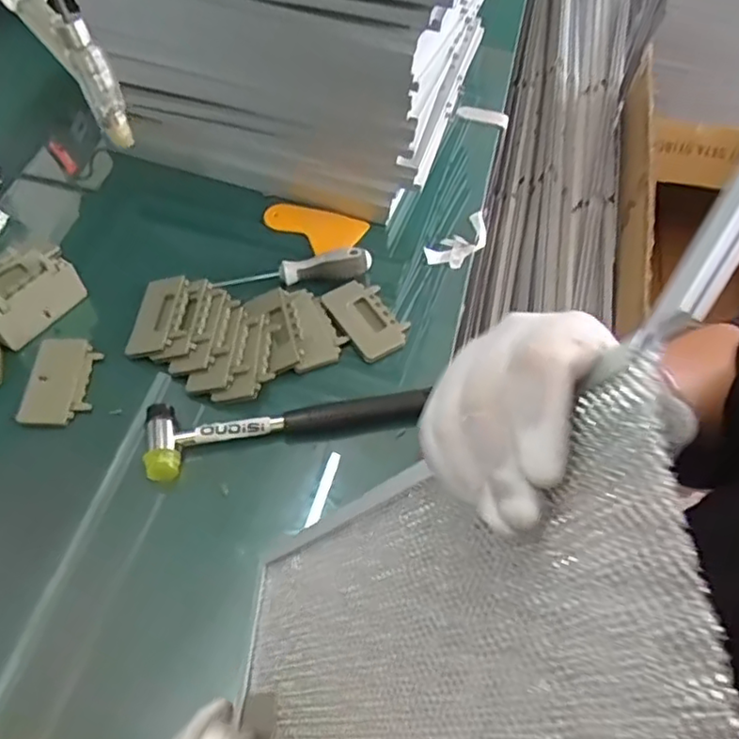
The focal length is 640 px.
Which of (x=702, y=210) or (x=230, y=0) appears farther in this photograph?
(x=702, y=210)

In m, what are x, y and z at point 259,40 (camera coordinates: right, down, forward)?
(-0.095, -0.283, 0.555)

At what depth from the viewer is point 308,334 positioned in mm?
564

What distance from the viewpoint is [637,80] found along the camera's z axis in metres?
0.996

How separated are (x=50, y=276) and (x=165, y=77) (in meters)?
0.228

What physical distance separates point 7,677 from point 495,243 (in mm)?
962

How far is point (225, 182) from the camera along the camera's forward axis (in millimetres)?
703

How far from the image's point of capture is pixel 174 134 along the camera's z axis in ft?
2.216

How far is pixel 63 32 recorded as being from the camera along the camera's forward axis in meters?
0.238

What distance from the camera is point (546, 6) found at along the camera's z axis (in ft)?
4.163

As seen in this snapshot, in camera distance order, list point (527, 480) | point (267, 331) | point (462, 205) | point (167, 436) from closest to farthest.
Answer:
1. point (527, 480)
2. point (167, 436)
3. point (267, 331)
4. point (462, 205)

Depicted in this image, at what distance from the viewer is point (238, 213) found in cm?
73.0

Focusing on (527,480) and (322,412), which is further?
(322,412)

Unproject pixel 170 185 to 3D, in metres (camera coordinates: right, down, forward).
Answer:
(-0.225, -0.208, 0.724)

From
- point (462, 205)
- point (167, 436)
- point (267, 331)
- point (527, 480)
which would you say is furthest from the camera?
point (462, 205)

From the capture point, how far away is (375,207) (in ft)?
2.173

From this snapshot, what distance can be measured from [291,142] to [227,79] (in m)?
0.081

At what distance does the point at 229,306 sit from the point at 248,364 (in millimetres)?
67

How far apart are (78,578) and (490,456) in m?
0.969

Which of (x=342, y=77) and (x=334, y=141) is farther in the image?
(x=334, y=141)

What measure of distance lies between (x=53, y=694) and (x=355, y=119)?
91.8 centimetres

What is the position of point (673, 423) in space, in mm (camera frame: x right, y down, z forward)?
(94, 17, 201)

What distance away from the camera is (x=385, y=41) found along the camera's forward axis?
49.4cm
